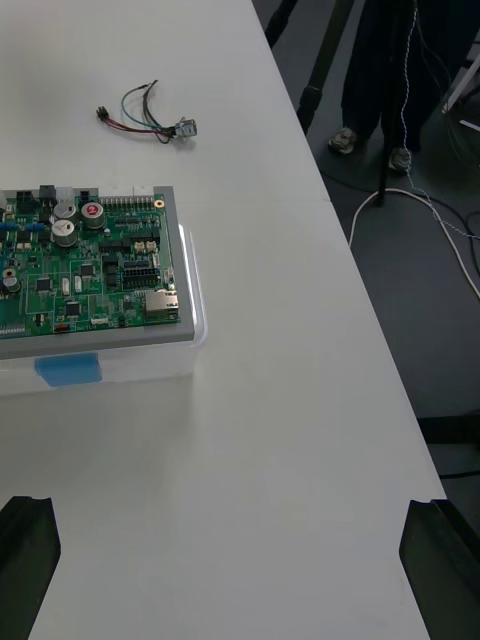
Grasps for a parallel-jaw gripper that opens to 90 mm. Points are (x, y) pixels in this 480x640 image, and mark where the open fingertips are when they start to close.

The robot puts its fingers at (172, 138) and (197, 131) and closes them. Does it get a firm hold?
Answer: Yes

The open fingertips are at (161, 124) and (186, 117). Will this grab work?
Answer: No

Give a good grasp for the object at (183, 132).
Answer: [[156, 131], [208, 139]]

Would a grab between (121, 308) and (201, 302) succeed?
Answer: Yes

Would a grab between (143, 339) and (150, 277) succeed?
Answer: Yes

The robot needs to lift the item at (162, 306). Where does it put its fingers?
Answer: [[131, 308], [191, 301]]

